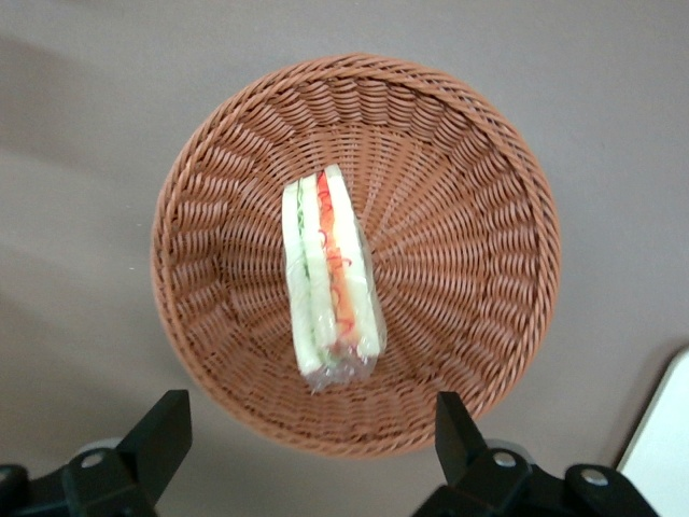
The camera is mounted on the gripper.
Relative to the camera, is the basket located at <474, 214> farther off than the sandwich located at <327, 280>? yep
